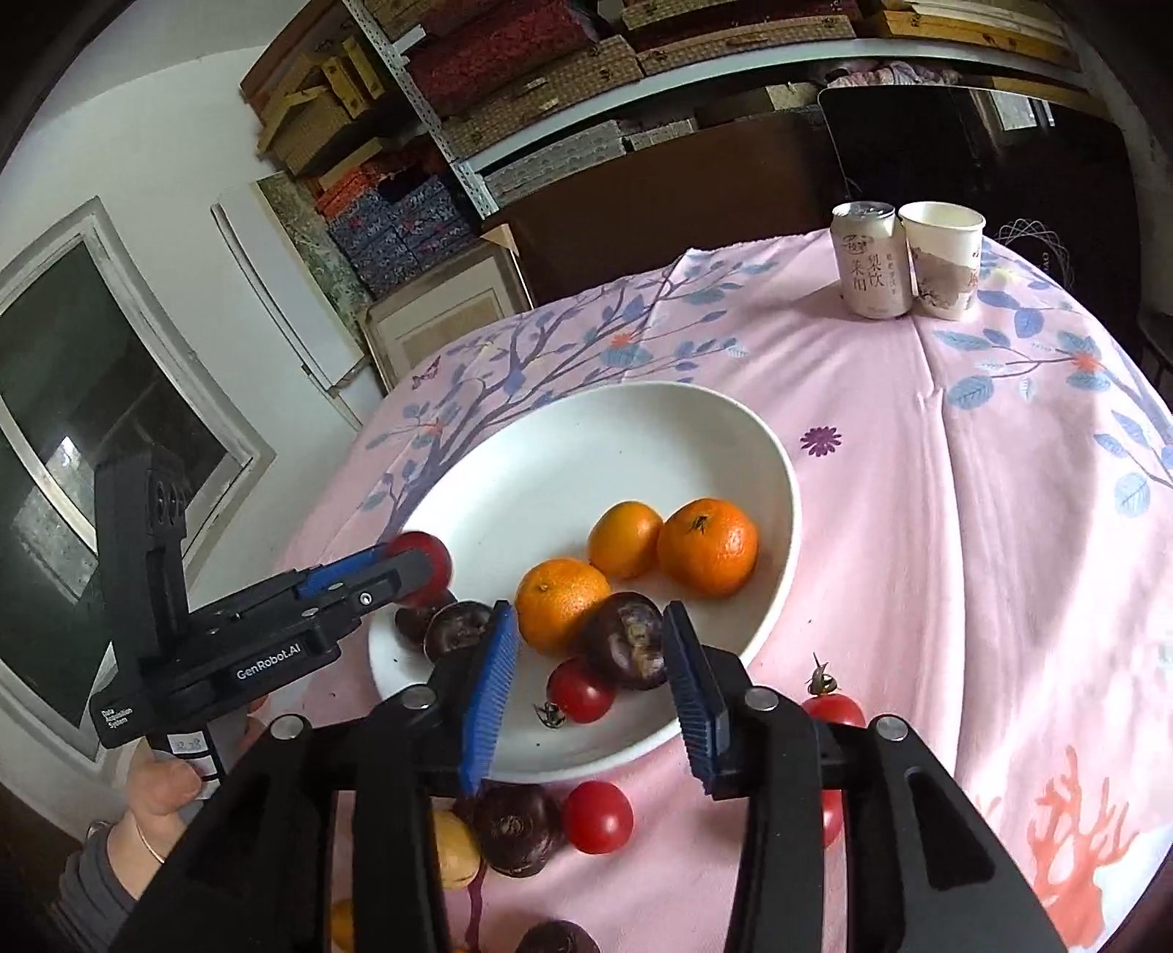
**Going by the picture, should the paper cup be shifted left or right to make it more off-centre?**
right

**If a marble started at the paper cup and rolled straight toward the right edge of the photo, would it cross the photo's centre line?**
no

**In a NumPy image array indexed as img[row, col] with row 0 at the top, is the row index of the paper cup smaller than that of the dark fruit at pixel (624, 627)?**
yes

